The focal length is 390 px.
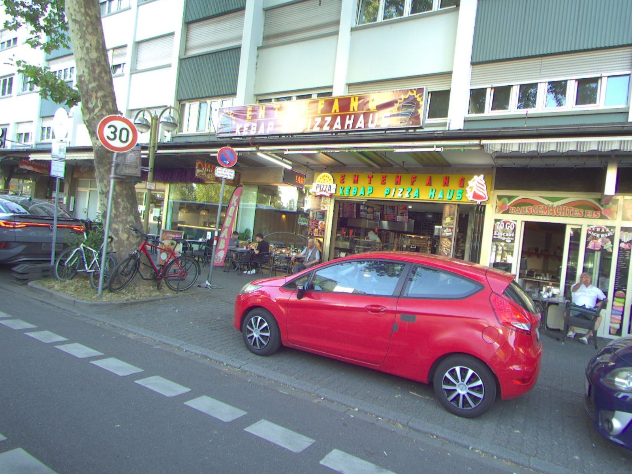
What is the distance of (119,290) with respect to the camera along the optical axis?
7078mm

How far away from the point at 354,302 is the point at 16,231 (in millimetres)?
7636

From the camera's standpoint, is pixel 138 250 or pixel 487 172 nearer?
pixel 138 250

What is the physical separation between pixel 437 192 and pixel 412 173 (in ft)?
2.82

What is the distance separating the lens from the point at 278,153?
9909 millimetres

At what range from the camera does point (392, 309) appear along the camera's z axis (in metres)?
4.01

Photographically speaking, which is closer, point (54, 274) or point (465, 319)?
point (465, 319)

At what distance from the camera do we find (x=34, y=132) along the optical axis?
68.9 feet

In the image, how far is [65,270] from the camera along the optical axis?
25.6 ft

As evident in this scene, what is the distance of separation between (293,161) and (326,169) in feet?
3.18

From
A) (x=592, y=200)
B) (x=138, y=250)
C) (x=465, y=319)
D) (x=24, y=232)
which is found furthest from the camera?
(x=24, y=232)

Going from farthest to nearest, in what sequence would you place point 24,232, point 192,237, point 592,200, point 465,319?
1. point 192,237
2. point 24,232
3. point 592,200
4. point 465,319

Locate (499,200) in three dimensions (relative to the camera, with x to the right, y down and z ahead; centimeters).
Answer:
(429, -81, 883)

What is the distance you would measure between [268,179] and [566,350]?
9.35 metres

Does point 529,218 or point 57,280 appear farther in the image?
point 529,218

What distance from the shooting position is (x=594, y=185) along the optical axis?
7783mm

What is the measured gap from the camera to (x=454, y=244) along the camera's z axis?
955cm

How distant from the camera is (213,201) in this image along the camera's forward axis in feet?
73.9

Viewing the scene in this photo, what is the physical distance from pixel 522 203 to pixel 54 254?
393 inches

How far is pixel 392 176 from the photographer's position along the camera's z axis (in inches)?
405

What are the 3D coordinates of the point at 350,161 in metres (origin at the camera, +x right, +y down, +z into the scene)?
(0.95, -1.95, 10.53)

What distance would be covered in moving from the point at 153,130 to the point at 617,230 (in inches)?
436

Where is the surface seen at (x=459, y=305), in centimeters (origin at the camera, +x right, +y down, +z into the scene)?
(143, 65, 375)
